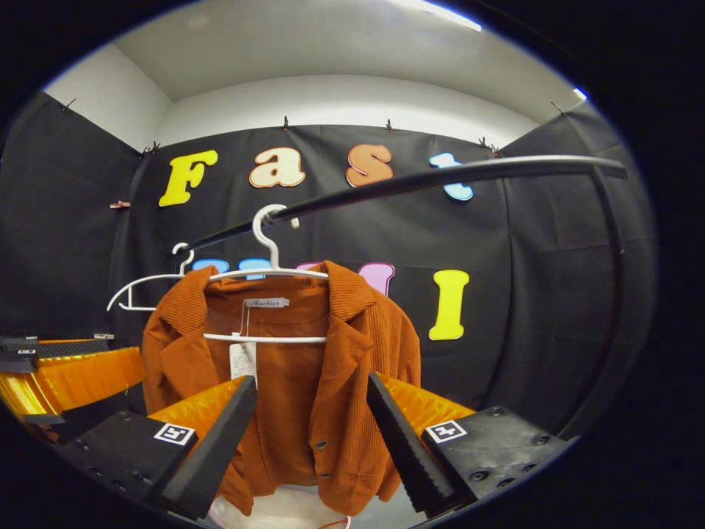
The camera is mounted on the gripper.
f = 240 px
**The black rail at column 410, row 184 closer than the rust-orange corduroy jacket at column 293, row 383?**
yes

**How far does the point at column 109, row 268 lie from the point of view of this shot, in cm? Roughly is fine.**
63 centimeters

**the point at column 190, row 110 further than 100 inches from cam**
no

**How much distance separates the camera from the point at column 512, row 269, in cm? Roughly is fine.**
92 centimeters

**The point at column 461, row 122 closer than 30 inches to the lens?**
no

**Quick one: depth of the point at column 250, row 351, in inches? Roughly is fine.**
11 inches

